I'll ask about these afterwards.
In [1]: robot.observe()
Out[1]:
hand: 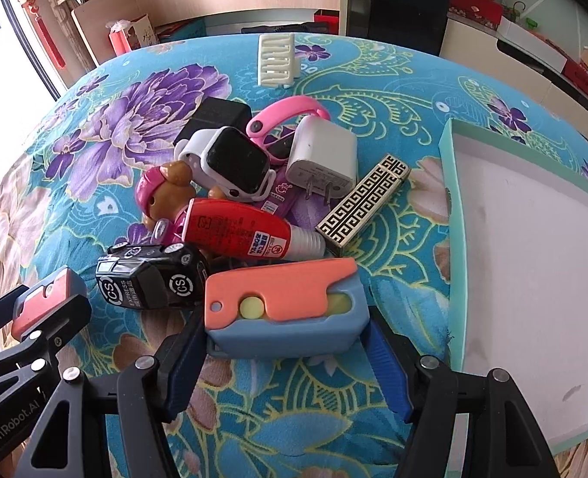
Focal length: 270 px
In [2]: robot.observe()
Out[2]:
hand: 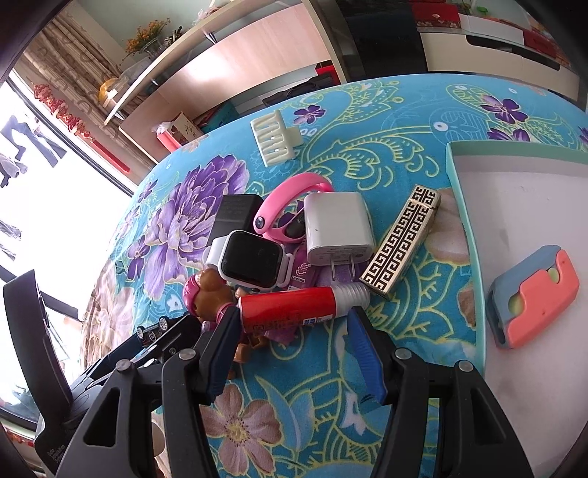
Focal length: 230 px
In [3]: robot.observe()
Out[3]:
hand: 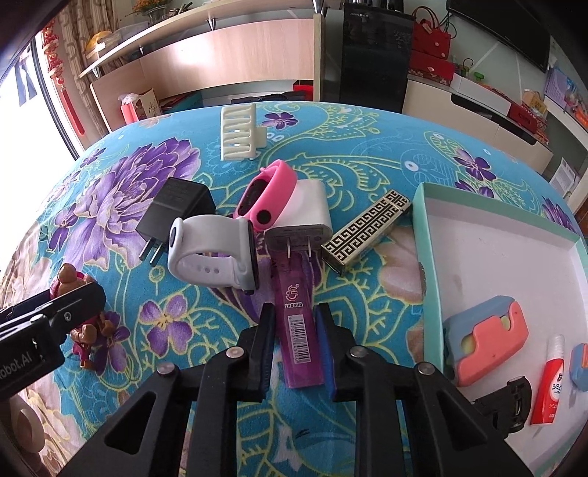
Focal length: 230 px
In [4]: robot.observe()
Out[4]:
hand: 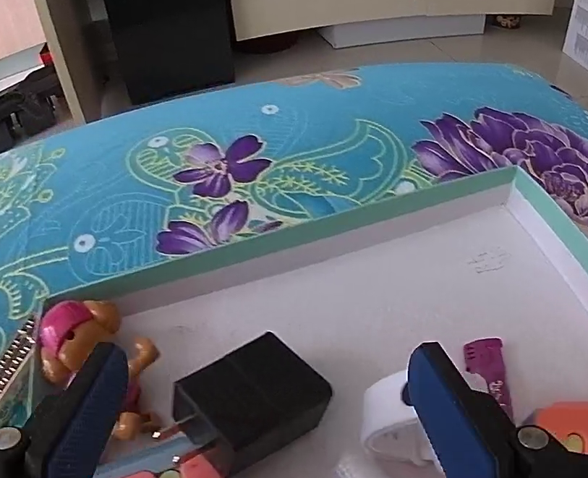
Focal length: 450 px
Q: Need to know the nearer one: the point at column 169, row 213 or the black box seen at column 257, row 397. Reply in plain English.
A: the black box seen at column 257, row 397
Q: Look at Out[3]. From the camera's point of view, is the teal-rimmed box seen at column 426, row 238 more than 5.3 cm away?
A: yes
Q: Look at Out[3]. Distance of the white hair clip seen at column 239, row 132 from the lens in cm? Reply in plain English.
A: It's about 16.7 cm away.
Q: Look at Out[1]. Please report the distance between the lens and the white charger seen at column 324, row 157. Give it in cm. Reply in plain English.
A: The depth is 15.1 cm.
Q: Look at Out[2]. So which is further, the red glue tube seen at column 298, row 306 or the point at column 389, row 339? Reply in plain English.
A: The red glue tube seen at column 298, row 306 is the more distant one.
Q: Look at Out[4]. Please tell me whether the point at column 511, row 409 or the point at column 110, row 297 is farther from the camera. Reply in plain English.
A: It would be the point at column 110, row 297.
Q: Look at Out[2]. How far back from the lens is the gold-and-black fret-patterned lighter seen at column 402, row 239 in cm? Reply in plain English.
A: 12.5 cm.
